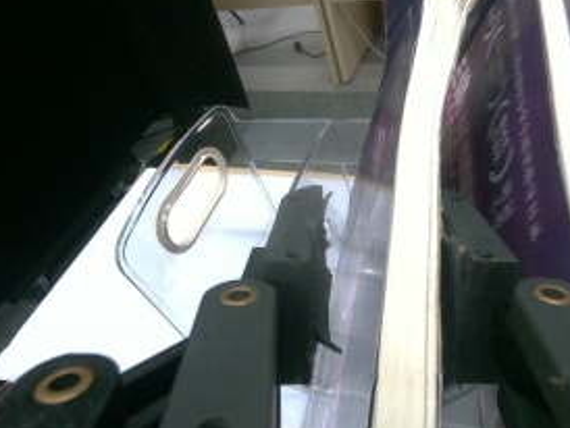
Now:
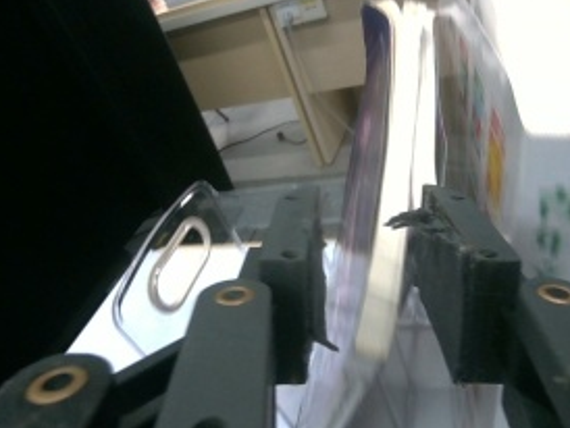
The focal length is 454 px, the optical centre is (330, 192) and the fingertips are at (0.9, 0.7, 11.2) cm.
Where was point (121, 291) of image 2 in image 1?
[127, 231]
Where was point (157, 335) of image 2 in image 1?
[164, 275]
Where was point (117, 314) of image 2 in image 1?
[121, 256]
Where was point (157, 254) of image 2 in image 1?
[168, 183]
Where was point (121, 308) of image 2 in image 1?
[126, 249]
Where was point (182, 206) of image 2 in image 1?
[198, 132]
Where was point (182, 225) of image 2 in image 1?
[197, 155]
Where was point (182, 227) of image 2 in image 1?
[197, 157]
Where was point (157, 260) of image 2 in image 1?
[167, 195]
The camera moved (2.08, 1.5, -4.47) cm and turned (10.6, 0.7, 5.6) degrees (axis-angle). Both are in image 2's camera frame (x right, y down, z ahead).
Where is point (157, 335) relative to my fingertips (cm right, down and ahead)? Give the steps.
In image 1: (164, 275)
Lens distortion: small
Corrected for the turn = (164, 275) rotated by (-10.6, -0.7, -5.6) degrees = (162, 384)
Disparity in y = 384 − 335 = 49 px
Pixels from centre = 384 − 192 = 192 px
Depth = (focal length × move down − pixels from centre × move ahead) / disparity = (454 × 1.5 − 192 × (-4.47)) / 49 = (681 − (-858.24)) / 49 = 1539.24 / 49 = 31.4 cm
Right of the camera = (x − centre x) × depth / focal length = (157 − 330) × 31.4 / 454 = -12.0 cm
Down from the camera = (y − centre y) × depth / focal length = (335 − 192) × 31.4 / 454 = 9.9 cm
From the fingertips = (right, down, depth) − fingertips = (-12.0, 9.9, 31.4) − (0.9, 0.7, 11.2) = (-12.9, 9.2, 20.2) cm
Between the fingers? no
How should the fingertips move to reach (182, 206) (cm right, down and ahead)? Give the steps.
In image 1: (198, 132)
Lens distortion: small
Corrected for the turn = (198, 132) rotated by (-10.6, -0.7, -5.6) degrees = (191, 230)
Disparity in y = 230 − 206 = 24 px
Pixels from centre = 230 − 192 = 38 px
Depth = (focal length × move down − pixels from centre × move ahead) / disparity = (454 × 1.5 − 38 × (-4.47)) / 24 = (681 − (-169.86)) / 24 = 850.86 / 24 = 35.5 cm
Right of the camera = (x − centre x) × depth / focal length = (182 − 330) × 35.5 / 454 = -11.6 cm
Down from the camera = (y − centre y) × depth / focal length = (206 − 192) × 35.5 / 454 = 1.1 cm
From the fingertips = (right, down, depth) − fingertips = (-11.6, 1.1, 35.5) − (0.9, 0.7, 11.2) = (-12.5, 0.4, 24.3) cm
Between the fingers? no
